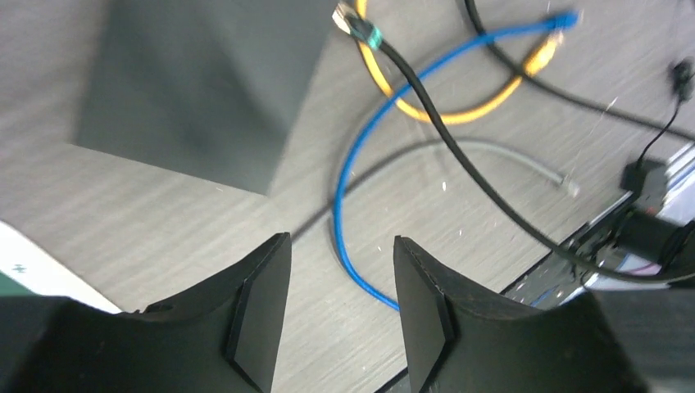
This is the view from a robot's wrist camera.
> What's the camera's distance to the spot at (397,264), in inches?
The spot at (397,264) sits about 5.2 in away.
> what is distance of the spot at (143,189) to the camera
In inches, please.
8.1 in or so.
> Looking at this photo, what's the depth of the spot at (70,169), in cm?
That's 18.5 cm.
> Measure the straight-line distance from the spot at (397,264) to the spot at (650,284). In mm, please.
Somewhere around 525 mm.
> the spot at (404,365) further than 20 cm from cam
yes
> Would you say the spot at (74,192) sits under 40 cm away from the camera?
yes
